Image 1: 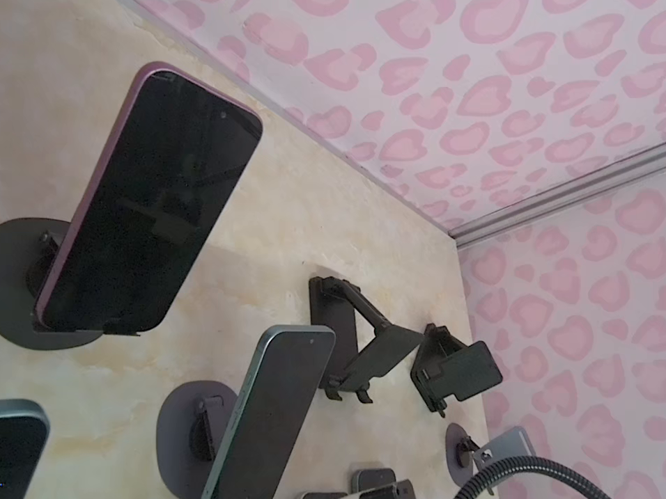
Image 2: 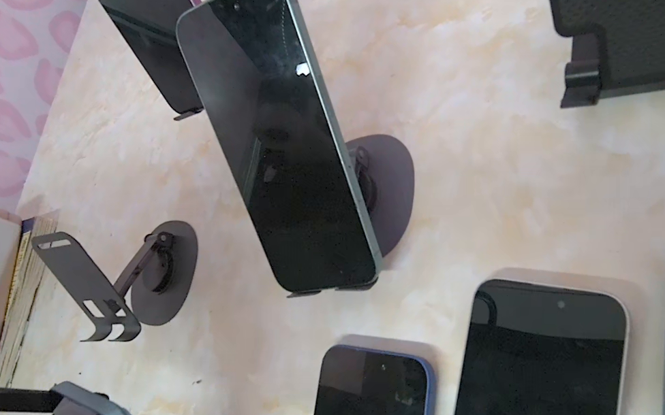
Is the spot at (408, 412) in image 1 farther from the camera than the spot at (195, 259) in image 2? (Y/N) Y
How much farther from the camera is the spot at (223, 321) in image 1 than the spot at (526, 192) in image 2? 7.2 in
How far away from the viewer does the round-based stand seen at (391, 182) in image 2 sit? around 11.0 in
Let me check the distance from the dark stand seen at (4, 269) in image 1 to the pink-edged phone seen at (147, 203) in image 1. around 4.6 in
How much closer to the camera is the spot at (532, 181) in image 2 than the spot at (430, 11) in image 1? 11.2 in
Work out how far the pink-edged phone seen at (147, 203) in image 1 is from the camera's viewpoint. around 9.7 in
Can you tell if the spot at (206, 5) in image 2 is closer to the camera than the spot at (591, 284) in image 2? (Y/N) N
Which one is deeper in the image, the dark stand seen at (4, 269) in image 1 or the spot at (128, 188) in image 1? the dark stand seen at (4, 269) in image 1
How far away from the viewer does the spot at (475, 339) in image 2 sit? around 8.2 in
